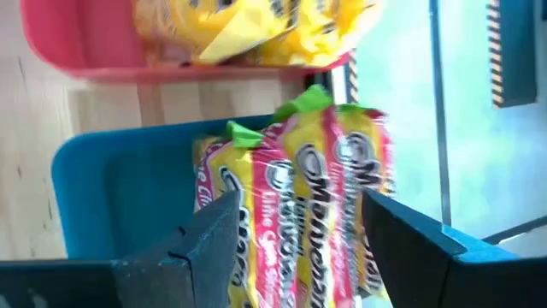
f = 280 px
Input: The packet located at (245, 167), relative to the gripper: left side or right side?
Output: left
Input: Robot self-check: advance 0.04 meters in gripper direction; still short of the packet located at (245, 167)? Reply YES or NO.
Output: NO
